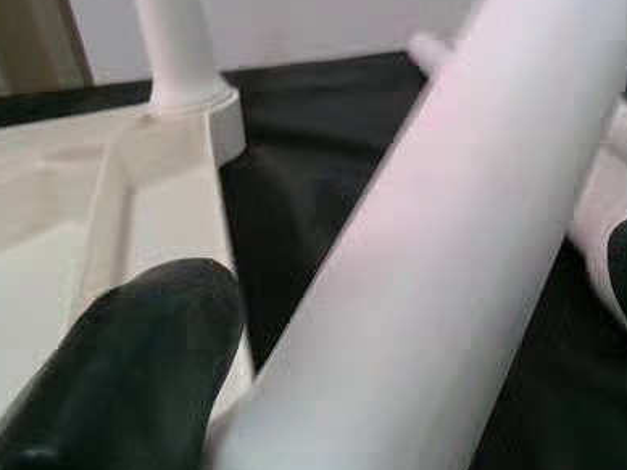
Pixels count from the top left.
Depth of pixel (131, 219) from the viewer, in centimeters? About 31.2 cm.
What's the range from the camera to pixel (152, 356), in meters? About 0.074 m.
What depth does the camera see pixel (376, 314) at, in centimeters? About 10.3 cm.
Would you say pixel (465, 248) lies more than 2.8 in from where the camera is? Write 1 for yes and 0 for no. 1
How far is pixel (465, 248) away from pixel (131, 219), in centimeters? About 23.0 cm.
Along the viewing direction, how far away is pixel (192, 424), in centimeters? About 8.1 cm.
